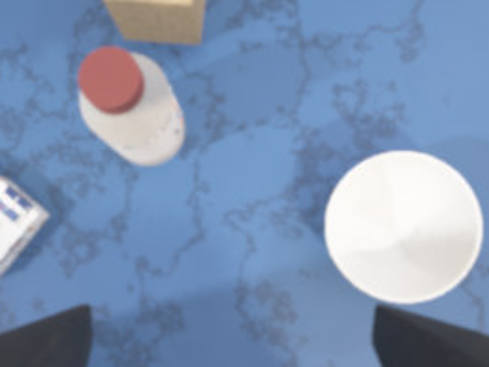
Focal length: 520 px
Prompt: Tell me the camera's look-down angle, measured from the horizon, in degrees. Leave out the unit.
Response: 82

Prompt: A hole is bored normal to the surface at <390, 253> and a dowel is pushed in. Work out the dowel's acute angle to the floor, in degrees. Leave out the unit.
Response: 90

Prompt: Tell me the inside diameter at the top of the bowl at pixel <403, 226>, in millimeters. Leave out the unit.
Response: 80

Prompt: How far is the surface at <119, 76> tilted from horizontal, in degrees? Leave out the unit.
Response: 0

